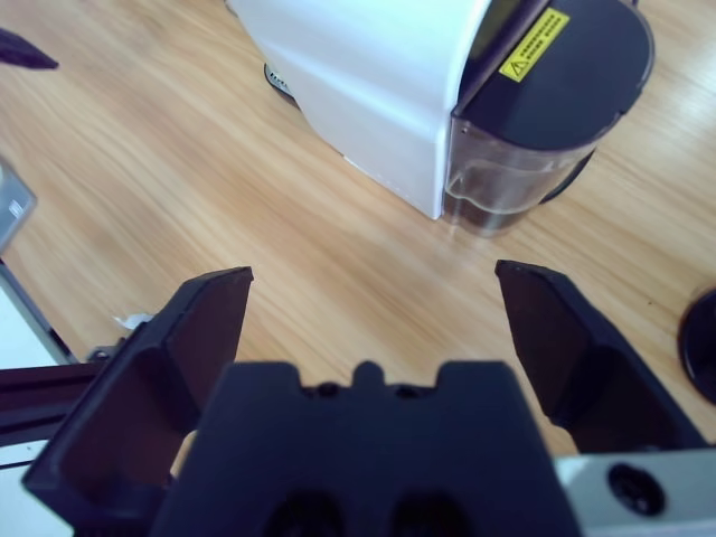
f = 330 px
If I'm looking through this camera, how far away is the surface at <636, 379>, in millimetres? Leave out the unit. 69
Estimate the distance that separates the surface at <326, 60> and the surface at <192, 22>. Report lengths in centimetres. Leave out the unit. 36.3
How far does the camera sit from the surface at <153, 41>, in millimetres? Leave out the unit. 443
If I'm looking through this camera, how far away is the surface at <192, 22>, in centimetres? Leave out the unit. 43.5
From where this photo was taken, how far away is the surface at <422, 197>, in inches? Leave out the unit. 11.9
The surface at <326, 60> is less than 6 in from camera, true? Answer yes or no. no
